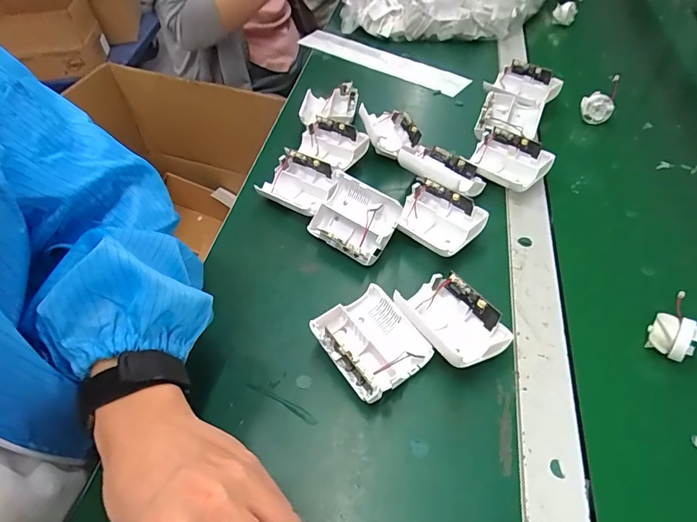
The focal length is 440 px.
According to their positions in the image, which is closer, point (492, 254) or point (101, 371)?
point (101, 371)

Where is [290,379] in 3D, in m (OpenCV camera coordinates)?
(-0.047, 0.096, 0.360)

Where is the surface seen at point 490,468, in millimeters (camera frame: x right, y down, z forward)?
(100, 146, 313)

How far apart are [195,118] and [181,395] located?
0.84m

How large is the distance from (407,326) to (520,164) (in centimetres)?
25.0

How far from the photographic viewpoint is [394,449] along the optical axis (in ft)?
1.06

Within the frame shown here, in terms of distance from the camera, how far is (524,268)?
1.386ft

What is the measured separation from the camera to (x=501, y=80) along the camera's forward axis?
59.7 cm

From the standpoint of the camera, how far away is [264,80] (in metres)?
0.94

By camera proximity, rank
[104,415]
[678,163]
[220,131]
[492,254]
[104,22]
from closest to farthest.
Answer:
[104,415], [492,254], [678,163], [220,131], [104,22]

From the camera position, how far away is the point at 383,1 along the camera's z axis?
0.70m

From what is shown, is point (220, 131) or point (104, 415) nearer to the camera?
point (104, 415)

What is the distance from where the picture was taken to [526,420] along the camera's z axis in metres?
0.33

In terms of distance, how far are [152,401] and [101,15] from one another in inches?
88.98

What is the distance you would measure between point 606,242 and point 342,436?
12.48 inches

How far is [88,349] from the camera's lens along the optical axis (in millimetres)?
269

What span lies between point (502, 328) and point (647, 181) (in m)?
0.31

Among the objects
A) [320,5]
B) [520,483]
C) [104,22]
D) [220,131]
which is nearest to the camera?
[520,483]

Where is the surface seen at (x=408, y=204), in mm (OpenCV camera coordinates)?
(63, -59, 462)

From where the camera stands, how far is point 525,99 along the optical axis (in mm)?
560

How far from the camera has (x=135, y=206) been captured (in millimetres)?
334

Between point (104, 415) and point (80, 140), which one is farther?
point (80, 140)

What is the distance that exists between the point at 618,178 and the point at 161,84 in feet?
2.90
